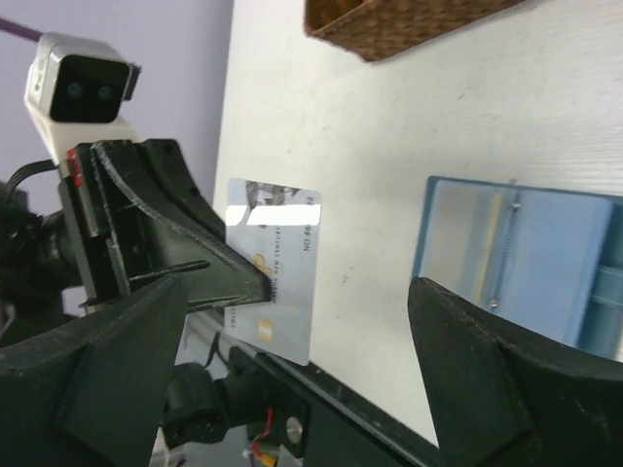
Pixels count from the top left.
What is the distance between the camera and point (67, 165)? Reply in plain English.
Looks like 221 millimeters.

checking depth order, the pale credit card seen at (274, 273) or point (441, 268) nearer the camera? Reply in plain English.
The pale credit card seen at (274, 273) is the nearer one.

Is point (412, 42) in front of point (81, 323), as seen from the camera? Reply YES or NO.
NO

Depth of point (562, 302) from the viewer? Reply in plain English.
Maybe 255 millimeters.

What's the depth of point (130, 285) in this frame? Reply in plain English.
224 millimeters or so.

